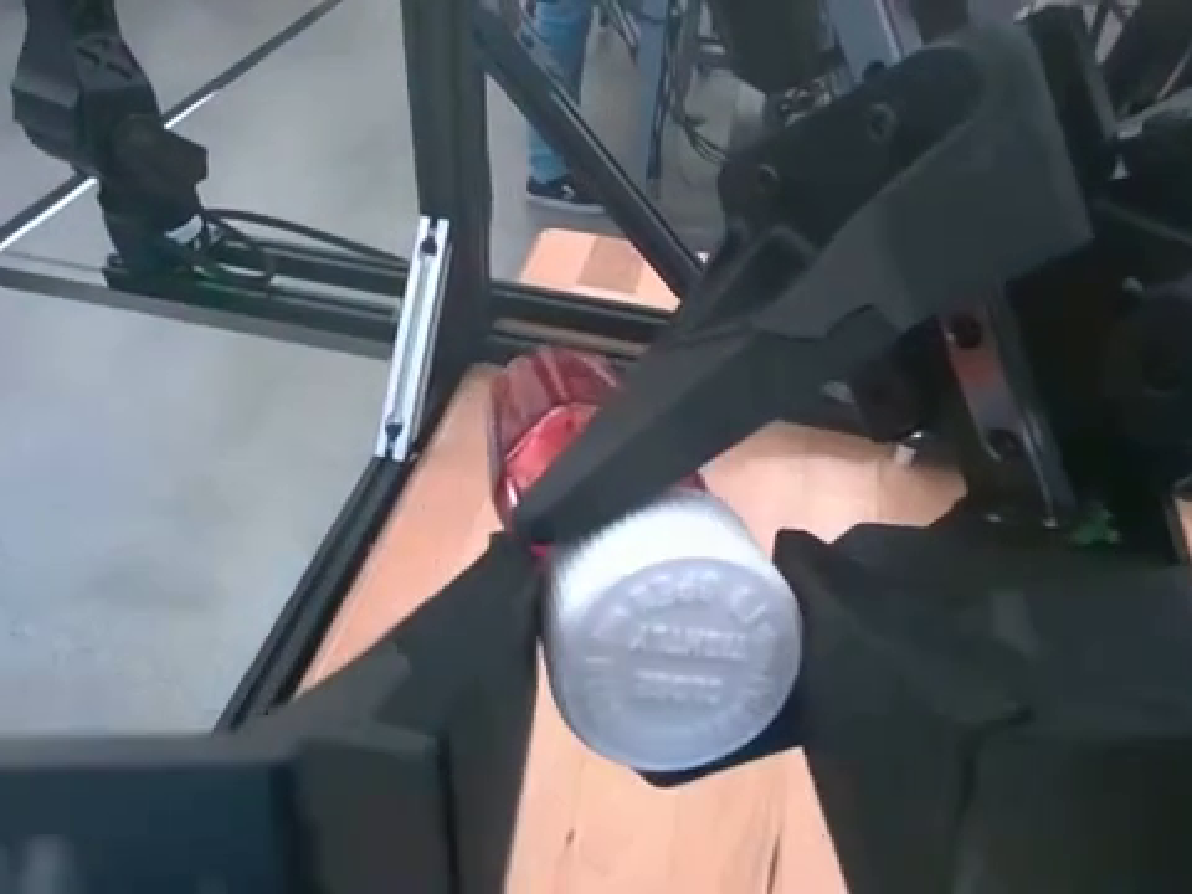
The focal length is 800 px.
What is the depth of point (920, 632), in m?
0.077
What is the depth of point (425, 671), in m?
0.067
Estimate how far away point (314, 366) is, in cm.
177.1
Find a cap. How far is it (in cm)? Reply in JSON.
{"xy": [674, 651], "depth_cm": 8.9}
